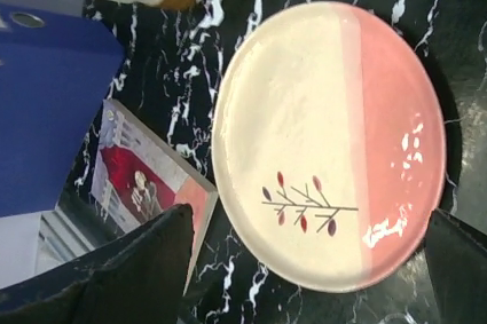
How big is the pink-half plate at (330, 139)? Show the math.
Physical size: about 20.6 cm
Opposite edges: (328, 2), (328, 291)
Apparent size = 291 - 2 = 289 px
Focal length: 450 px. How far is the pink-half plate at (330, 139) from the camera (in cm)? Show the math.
Distance = focal length * physical size / apparent size = 450 * 20.6 / 289 = 32.1 cm
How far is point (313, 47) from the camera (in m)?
0.327
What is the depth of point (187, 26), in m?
0.426
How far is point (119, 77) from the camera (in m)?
0.503
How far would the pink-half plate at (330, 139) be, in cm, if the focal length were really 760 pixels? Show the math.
Distance = focal length * physical size / apparent size = 760 * 20.6 / 289 = 54.2 cm
